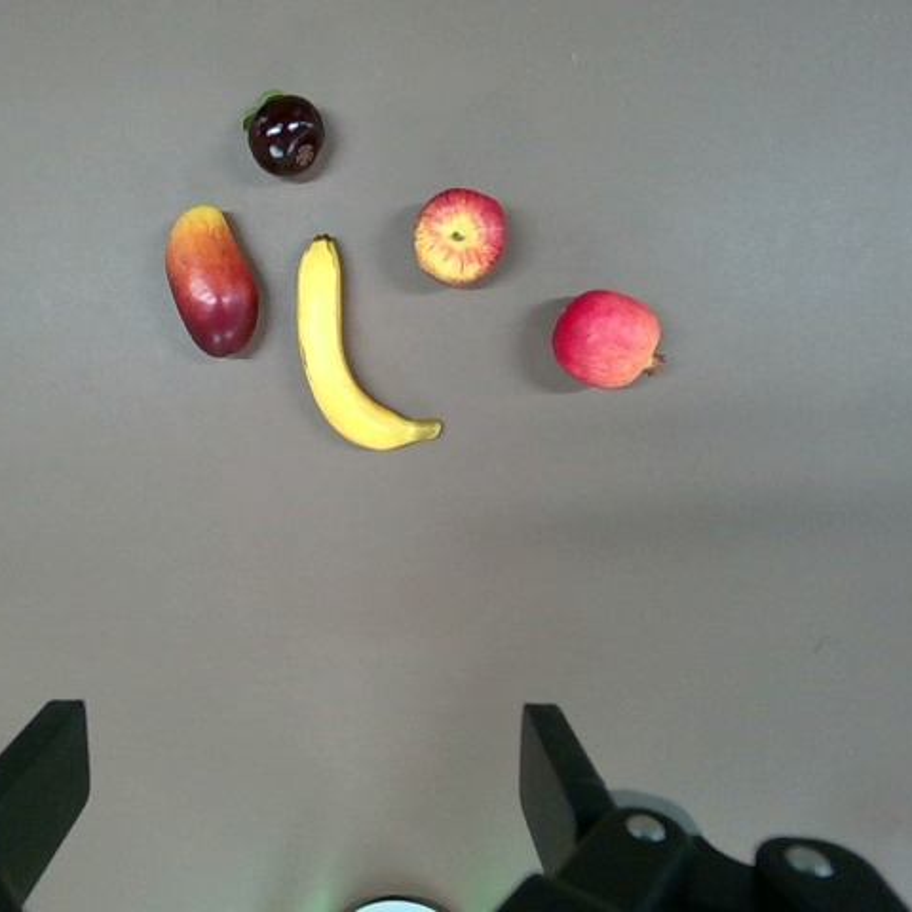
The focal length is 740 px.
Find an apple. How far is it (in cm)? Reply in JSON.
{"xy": [460, 223], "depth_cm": 55.0}
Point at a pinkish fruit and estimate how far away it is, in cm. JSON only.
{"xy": [607, 333], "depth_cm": 54.8}
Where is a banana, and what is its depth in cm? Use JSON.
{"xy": [363, 418], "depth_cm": 61.6}
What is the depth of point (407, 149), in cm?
60.5
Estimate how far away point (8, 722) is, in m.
0.740
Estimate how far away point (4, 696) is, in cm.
73.5
